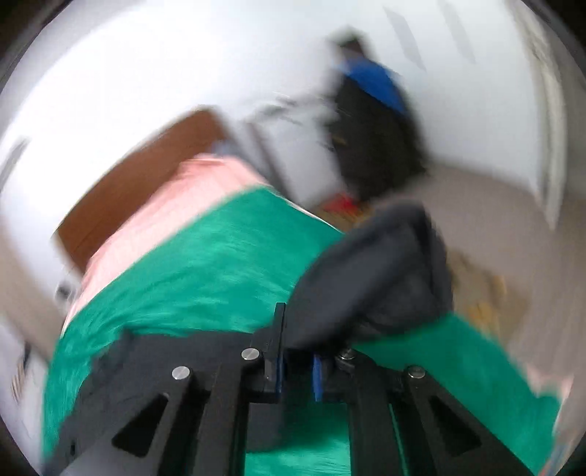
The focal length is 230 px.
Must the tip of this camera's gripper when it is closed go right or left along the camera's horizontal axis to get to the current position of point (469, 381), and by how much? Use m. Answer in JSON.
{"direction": "right", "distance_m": 0.179}

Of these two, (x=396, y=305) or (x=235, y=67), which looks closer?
(x=396, y=305)

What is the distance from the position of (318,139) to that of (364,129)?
1.317 ft

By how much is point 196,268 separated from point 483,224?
4.521ft

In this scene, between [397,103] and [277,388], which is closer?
[277,388]

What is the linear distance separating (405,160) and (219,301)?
1472 millimetres

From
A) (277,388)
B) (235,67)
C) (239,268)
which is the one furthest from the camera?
(235,67)

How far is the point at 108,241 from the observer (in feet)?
4.131

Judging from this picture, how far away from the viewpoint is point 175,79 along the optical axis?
3.920 feet

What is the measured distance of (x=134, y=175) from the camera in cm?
133.7

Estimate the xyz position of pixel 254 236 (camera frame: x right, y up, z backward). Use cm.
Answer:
(-10.2, 3.6, -54.8)

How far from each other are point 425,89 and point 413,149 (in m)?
0.505

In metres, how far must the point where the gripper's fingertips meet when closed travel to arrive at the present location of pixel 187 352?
0.285

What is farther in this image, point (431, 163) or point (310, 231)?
point (431, 163)

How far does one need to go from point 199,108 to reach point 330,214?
52.55 inches

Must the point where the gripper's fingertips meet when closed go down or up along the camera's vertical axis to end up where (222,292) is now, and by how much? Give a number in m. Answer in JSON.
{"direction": "down", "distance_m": 0.044}

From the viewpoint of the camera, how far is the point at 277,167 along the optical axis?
4.819 ft

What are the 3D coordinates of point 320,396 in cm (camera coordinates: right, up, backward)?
(0.8, -4.7, -6.2)

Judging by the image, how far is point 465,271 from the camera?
813 mm

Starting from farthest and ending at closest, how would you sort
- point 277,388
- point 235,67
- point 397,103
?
point 235,67, point 397,103, point 277,388

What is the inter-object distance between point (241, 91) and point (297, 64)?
58.9 cm

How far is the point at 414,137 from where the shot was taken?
1.290 m

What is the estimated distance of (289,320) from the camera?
93 millimetres

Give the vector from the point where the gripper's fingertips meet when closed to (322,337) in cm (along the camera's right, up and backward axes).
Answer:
(0.8, 0.5, 5.1)

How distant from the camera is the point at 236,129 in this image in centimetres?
162.7

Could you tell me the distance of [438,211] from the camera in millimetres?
1162

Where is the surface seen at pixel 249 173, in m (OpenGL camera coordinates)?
(-0.246, 0.418, -1.132)
